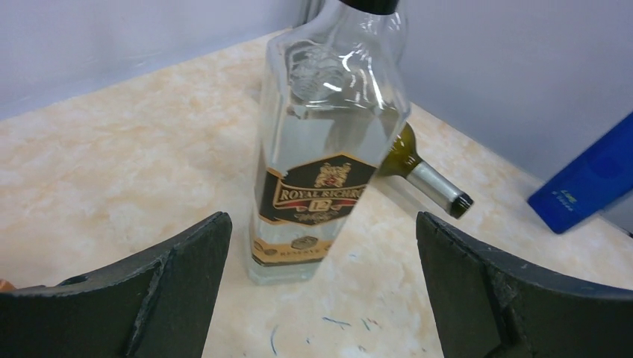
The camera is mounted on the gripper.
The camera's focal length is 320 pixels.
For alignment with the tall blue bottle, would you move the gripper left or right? Right
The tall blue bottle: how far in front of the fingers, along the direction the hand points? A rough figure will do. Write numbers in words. One hundred fifty-two millimetres
